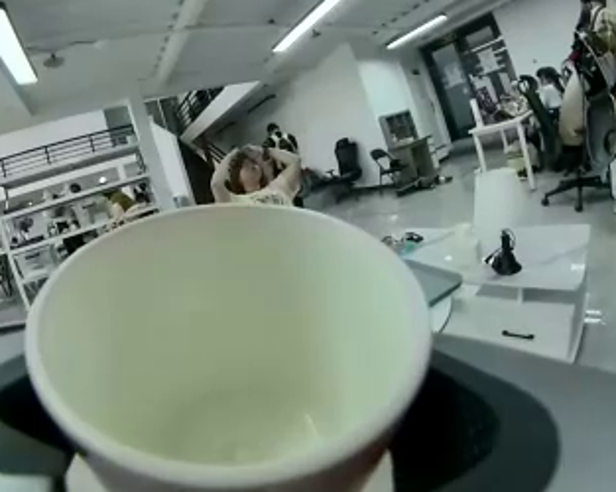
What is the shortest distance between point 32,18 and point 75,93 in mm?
1844

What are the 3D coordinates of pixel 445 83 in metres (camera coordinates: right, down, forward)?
(3.029, -3.182, 5.621)

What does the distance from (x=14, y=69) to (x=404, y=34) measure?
19.149ft

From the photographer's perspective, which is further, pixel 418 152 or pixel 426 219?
pixel 418 152

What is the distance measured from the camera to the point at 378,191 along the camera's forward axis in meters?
5.524

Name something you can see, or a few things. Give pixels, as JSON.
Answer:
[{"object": "cup", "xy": [235, 370]}]

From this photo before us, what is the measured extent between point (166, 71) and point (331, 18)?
2427 millimetres

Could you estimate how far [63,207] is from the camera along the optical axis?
2846 mm

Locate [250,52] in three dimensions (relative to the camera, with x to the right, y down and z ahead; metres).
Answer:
(-0.768, -3.003, 3.953)

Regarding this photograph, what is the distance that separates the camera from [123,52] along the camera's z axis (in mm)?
2501

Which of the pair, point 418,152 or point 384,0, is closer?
point 384,0

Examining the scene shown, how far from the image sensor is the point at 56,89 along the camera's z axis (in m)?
2.533

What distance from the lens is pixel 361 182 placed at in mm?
5778

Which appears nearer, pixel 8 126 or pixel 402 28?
pixel 8 126

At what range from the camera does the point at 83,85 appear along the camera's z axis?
9.191 ft

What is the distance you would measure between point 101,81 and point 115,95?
0.998ft

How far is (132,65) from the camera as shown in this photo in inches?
114.67

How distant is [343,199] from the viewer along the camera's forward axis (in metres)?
5.926
